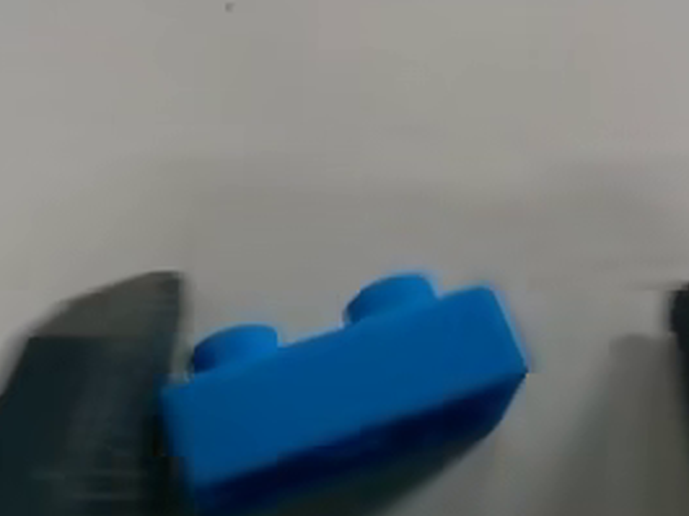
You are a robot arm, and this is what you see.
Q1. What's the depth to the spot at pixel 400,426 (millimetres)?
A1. ~89 mm.

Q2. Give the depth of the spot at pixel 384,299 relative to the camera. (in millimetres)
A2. ~91 mm.

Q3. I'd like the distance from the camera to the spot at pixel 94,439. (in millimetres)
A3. ~73 mm.

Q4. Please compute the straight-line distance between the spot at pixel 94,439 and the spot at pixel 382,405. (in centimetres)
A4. ~2.4 cm.

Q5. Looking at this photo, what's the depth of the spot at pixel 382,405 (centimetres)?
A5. ~8.5 cm.

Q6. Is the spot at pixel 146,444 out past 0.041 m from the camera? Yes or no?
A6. Yes.

